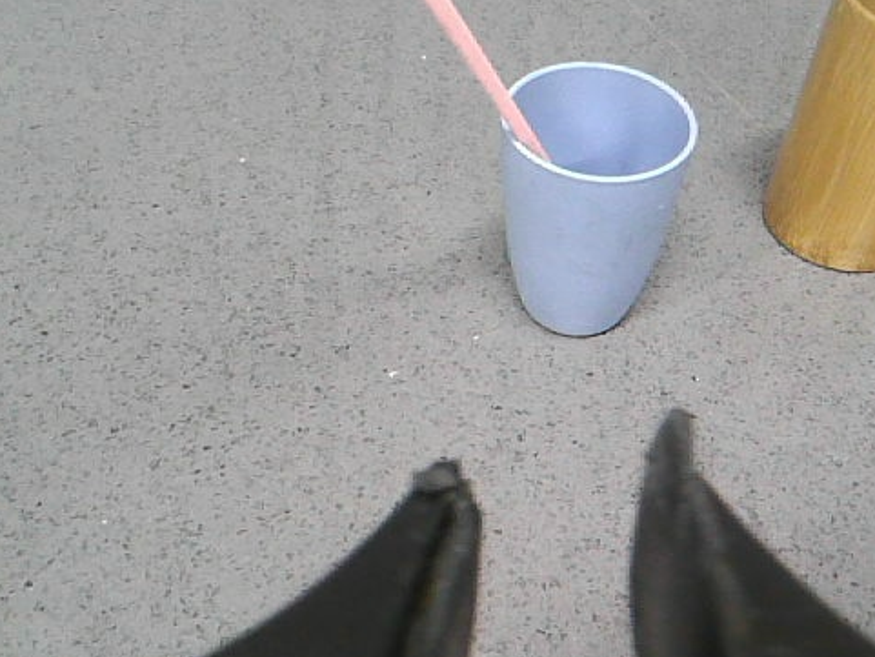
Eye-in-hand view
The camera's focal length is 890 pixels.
1. To pick up the blue cup at pixel x=590, y=210, how wide is it across?
about 0.070 metres
2. Please tell me the depth of the blue cup at pixel x=590, y=210 as seen from the camera.
about 0.342 metres
3. Need depth of the salmon-pink chopstick at pixel x=472, y=50 from the camera.
about 0.297 metres
